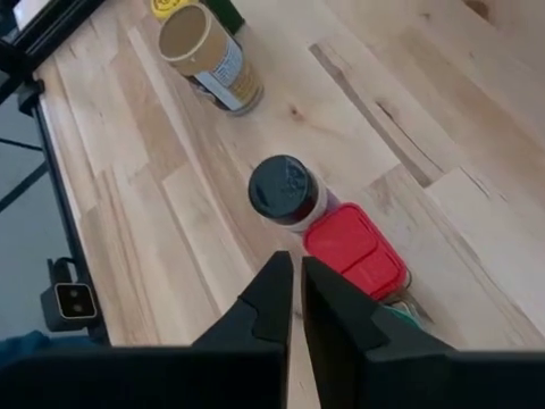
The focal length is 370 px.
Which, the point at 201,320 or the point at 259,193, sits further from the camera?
the point at 201,320

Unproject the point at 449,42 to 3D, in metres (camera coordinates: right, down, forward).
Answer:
(0.161, -0.148, 0.339)

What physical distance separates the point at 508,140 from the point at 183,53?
0.923 feet

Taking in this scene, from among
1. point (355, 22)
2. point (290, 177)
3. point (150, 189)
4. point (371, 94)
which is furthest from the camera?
point (150, 189)

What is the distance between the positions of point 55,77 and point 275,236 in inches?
18.55

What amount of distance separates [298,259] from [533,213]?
7.51 inches

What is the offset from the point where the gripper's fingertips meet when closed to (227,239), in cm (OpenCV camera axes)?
(-5.4, 1.7, 27.3)

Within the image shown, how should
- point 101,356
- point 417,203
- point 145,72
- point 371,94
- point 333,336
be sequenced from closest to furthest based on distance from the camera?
point 101,356, point 333,336, point 417,203, point 371,94, point 145,72

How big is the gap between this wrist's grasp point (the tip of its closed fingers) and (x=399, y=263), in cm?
14.8

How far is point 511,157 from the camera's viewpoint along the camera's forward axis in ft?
0.975

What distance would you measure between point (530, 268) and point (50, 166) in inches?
22.97

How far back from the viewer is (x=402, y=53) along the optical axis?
1.165ft

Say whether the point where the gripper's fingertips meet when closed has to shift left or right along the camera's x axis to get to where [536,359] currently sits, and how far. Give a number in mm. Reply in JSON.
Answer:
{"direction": "right", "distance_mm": 18}

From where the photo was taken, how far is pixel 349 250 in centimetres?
24.9

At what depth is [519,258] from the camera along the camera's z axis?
279mm

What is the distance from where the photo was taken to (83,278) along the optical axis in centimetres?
44.6

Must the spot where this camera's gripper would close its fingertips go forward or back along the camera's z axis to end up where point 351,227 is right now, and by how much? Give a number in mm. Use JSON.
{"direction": "forward", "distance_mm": 143}

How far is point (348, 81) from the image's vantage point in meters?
0.371

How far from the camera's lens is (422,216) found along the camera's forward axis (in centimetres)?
31.3

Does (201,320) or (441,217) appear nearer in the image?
(441,217)

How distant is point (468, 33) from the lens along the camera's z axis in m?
0.334

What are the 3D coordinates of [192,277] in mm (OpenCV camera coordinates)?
(-85, 78, 387)

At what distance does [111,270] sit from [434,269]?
0.351 m

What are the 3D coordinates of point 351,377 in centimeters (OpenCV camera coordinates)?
(1.4, 3.0, 6.4)

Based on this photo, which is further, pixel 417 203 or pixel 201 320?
pixel 201 320

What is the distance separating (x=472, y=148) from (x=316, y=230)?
0.159 metres

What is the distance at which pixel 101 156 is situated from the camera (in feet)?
1.600
